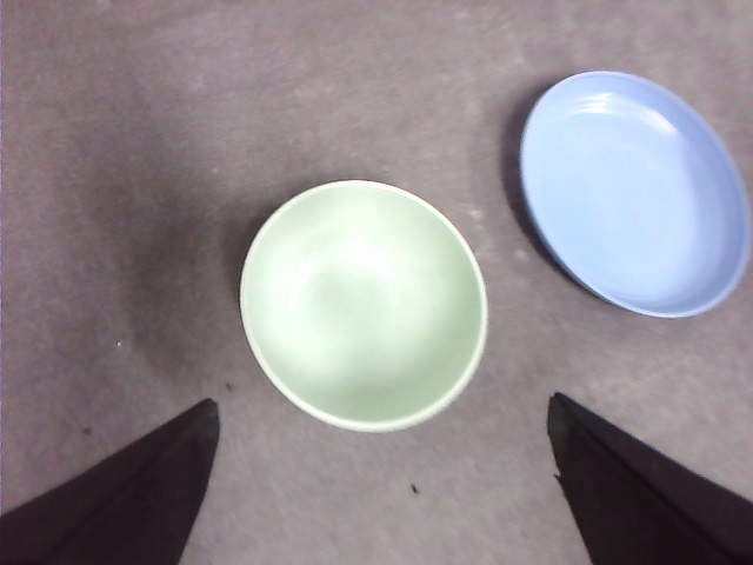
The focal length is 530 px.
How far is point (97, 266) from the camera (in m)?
0.306
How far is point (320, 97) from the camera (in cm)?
37.7
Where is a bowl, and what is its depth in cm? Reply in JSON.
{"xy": [364, 303], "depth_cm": 33.1}
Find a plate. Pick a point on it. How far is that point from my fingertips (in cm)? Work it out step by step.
Where the fingertips would meet: at (389, 411), depth ~ 12.3 cm
Plate: at (635, 193), depth ~ 42.7 cm
Forward = object depth - fingertip depth = 42.7 - 12.3 = 30.4 cm
Right of the fingertips ~ 19.8 cm
Down from the fingertips ~ -10.1 cm
Total distance = sqrt(forward**2 + right**2 + down**2) = sqrt(30.4**2 + 19.8**2 + (-10.1)**2) = 37.7 cm
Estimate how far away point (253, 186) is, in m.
0.345
